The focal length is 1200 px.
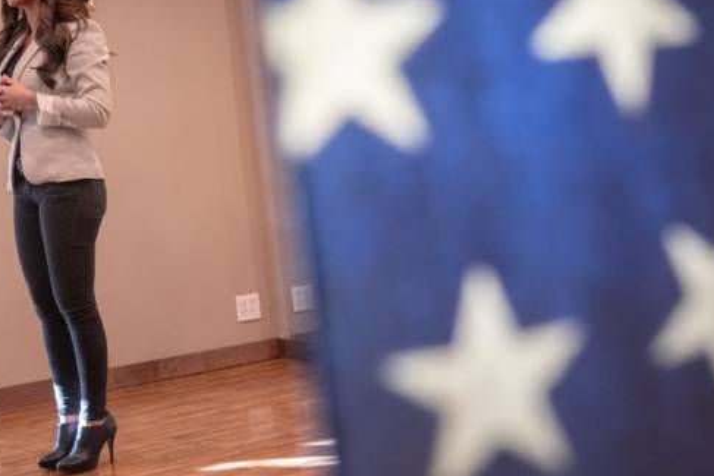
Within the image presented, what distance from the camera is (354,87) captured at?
842 mm

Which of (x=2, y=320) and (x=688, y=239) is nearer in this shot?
(x=688, y=239)

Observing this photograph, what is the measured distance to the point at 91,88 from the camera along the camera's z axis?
108 inches

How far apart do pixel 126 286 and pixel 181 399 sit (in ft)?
2.06

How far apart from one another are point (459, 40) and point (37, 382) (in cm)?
367

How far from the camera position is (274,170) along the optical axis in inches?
34.0

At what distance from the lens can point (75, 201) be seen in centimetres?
275

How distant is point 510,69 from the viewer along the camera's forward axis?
3.02ft

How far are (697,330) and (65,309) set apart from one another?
2006 mm

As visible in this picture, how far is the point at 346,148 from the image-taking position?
84 cm

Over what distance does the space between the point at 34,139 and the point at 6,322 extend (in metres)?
1.68

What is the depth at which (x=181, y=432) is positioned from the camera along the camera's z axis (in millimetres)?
3420

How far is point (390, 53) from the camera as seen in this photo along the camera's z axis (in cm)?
86

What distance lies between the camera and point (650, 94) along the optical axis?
1.01 m

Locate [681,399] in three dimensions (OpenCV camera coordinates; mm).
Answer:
(273, 136, 1021)

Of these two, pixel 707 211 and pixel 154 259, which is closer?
pixel 707 211

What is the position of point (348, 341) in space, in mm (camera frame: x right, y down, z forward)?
(-6, 72, 831)

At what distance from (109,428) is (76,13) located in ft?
3.31

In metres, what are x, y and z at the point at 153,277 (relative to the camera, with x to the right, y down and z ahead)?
(-0.77, 0.15, 4.55)

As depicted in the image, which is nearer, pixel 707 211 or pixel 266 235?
pixel 707 211

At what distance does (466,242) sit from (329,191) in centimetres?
13
